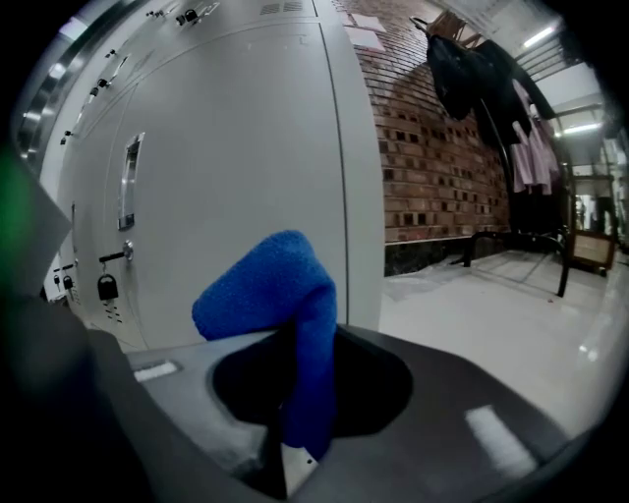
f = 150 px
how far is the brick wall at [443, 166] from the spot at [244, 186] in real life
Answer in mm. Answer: Close to 859 mm.
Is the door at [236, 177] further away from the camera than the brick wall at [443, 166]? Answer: No.
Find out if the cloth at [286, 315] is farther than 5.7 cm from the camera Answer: Yes.
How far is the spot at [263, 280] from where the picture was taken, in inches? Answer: Roughly 3.5 in.
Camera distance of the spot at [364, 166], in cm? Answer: That's 10.7 cm.
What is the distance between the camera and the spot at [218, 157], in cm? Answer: It's roughly 9.7 cm from the lens.
